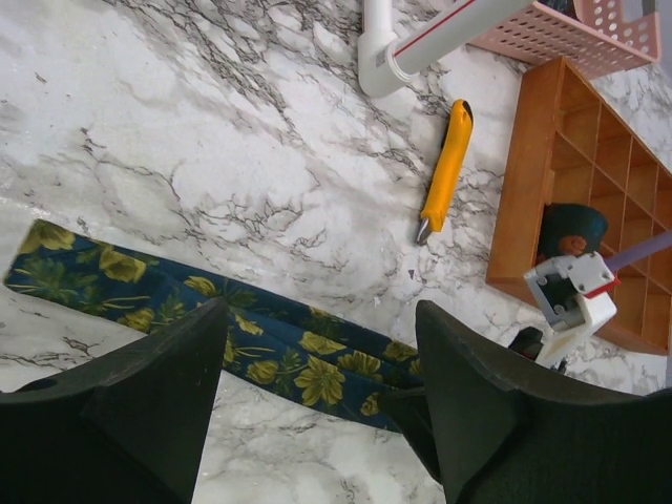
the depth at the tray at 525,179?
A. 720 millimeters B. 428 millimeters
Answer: B
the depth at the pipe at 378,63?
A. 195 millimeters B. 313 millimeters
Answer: B
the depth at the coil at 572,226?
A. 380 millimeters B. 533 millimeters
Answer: A
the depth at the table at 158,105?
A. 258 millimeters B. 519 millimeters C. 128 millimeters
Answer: A
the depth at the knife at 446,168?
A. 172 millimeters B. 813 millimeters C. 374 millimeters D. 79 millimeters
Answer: C
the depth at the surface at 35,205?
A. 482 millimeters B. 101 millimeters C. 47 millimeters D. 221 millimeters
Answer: D
